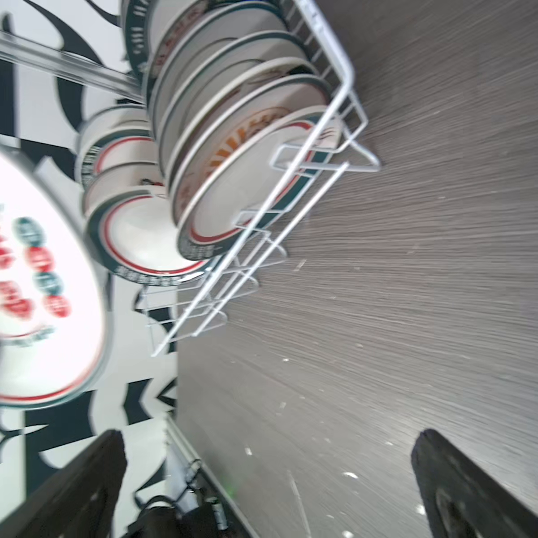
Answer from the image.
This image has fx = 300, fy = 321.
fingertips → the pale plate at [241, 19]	28 cm
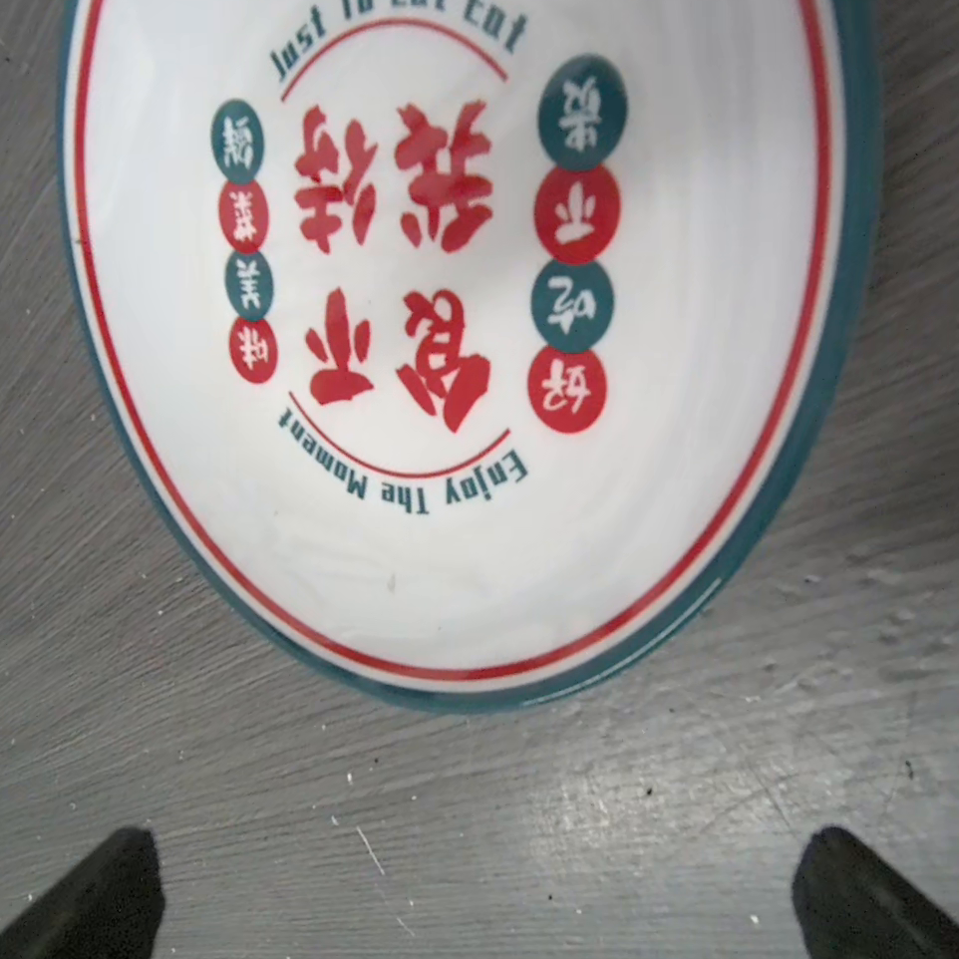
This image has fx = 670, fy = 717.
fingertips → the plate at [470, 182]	12 cm
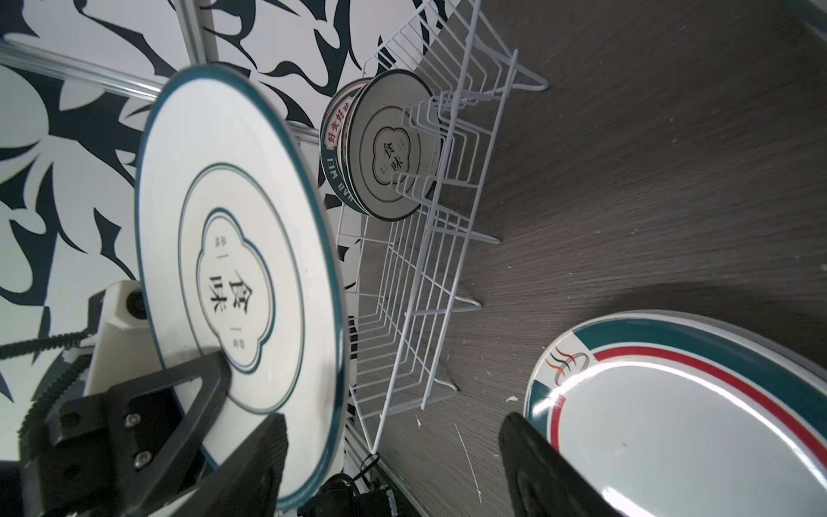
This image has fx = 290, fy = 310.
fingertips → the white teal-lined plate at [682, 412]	17 cm
